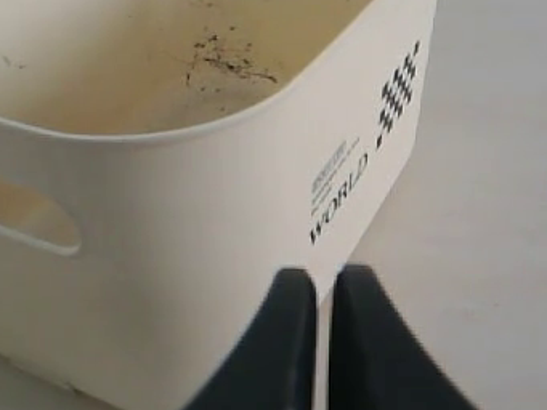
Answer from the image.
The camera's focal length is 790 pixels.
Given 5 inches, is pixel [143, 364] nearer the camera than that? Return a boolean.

False

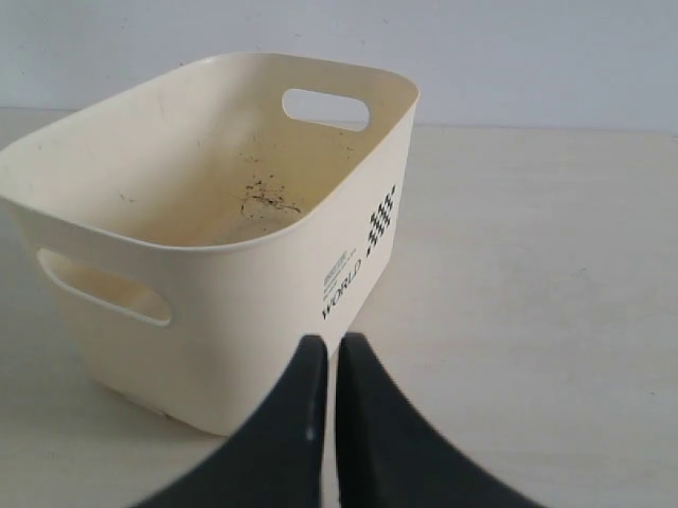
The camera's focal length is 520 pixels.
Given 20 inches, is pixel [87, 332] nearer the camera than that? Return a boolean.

True

